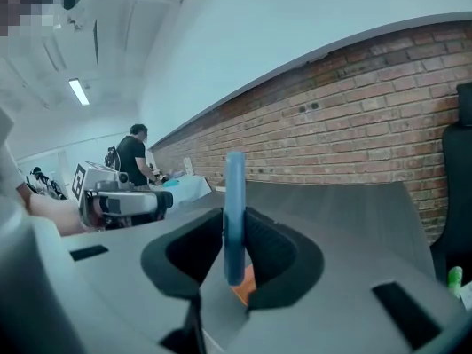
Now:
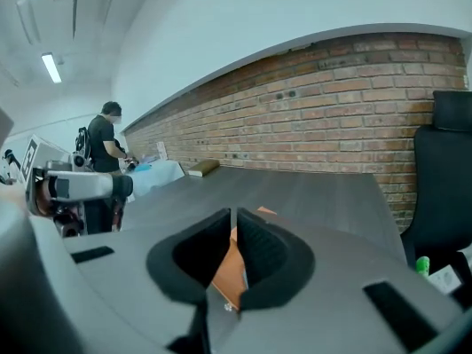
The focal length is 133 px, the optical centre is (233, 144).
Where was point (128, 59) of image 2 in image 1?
[151, 82]
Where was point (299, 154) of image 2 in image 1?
[327, 167]
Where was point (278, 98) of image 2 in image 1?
[301, 111]
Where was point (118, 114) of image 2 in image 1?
[145, 135]
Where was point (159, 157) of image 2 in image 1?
[185, 172]
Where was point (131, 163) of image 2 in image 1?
[164, 179]
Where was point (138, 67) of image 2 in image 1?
[162, 89]
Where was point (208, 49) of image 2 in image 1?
[228, 69]
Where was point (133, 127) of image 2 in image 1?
[160, 144]
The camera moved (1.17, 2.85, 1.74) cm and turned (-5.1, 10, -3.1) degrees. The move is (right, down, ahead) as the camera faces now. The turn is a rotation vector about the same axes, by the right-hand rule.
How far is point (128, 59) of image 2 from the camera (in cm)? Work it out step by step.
In image 1: (151, 82)
Lens distortion: too large to triangulate
Estimated depth ≈ 164.2 cm
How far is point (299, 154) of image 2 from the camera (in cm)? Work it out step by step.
In image 1: (327, 167)
Lens distortion: too large to triangulate
Estimated depth ≈ 69.7 cm
